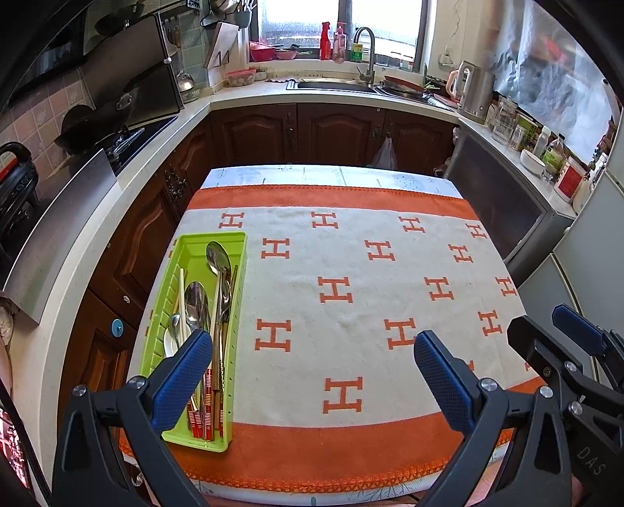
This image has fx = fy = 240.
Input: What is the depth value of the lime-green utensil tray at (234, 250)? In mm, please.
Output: approx. 373 mm
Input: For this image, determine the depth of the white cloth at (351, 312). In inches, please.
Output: approx. 12.9 in
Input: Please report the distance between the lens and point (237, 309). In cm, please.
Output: approx. 30.4 cm
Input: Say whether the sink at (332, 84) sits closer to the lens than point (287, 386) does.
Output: no
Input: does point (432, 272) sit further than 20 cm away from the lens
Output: yes
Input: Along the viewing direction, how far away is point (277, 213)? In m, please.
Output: approx. 0.449 m
